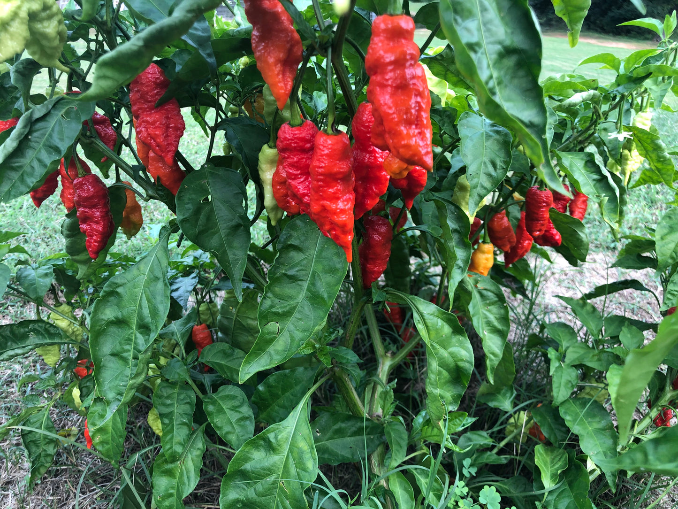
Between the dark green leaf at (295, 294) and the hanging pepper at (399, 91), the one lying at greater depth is the dark green leaf.
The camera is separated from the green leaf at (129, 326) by 328 millimeters.
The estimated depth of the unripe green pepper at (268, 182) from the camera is 329 millimeters.
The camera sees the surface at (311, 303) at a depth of 318 millimeters.
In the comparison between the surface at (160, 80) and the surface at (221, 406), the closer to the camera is the surface at (160, 80).
